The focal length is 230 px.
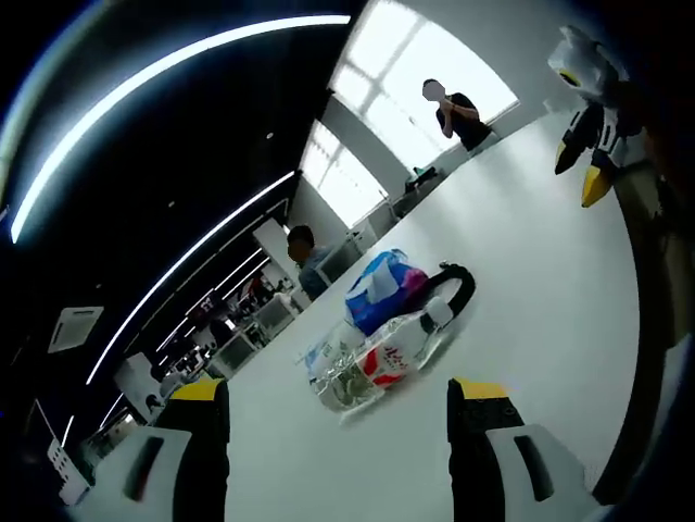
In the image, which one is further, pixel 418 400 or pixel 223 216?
pixel 223 216

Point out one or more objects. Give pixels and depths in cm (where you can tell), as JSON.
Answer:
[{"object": "black cable", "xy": [467, 286]}, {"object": "person", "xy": [456, 109], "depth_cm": 132.9}, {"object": "blue packet", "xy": [380, 288], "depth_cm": 35.5}]

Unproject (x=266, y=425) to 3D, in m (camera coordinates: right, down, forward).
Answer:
(-0.145, 0.280, 0.349)

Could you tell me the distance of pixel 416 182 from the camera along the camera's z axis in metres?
2.222

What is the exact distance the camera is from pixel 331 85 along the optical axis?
2.339 m

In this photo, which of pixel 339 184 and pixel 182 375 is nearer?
pixel 182 375

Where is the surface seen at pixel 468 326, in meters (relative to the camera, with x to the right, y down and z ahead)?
(0.141, 0.057, 0.228)

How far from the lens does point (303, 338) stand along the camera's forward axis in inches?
27.79

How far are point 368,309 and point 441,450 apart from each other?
25.0cm

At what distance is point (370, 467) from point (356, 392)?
0.092 meters

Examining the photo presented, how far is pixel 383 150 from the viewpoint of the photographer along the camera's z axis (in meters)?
2.690

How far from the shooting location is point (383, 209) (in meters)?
2.695

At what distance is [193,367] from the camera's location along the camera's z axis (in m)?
2.979

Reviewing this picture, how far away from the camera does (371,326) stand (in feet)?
1.178

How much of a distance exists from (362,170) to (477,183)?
2.962m

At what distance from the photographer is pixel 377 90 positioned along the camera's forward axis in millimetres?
1990

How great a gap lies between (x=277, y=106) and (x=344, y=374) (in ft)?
10.854

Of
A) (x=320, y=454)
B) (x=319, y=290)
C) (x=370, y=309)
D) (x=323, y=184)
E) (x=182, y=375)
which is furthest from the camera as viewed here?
(x=323, y=184)
